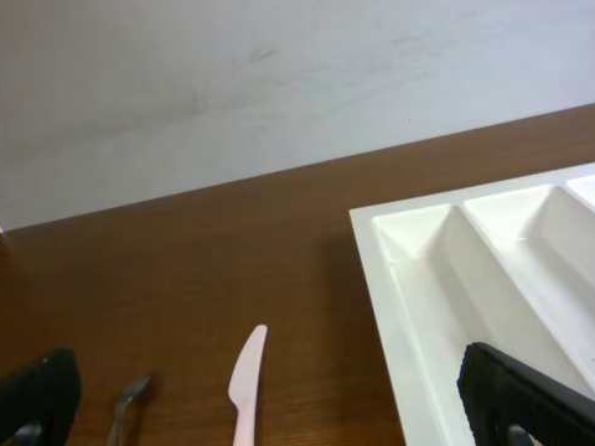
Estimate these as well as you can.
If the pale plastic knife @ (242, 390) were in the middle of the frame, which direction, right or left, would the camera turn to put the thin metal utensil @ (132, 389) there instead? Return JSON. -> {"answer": "left"}
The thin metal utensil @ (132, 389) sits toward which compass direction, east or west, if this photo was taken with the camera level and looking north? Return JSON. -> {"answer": "west"}
